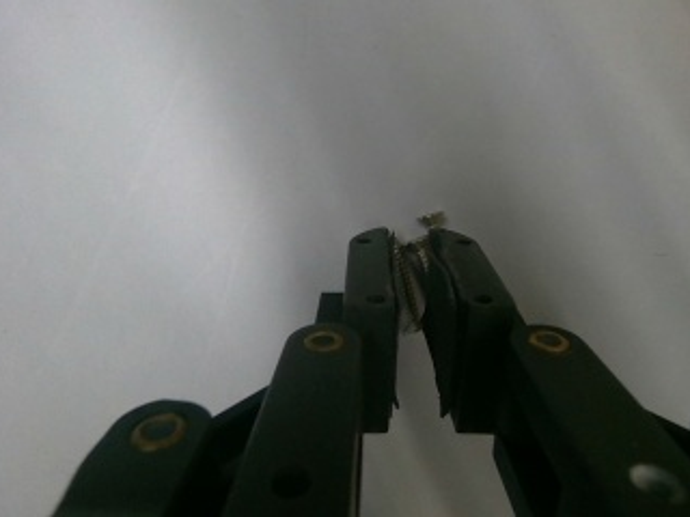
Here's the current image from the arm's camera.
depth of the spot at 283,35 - 12.3 cm
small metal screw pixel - 412,283
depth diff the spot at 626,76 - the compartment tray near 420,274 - not in view
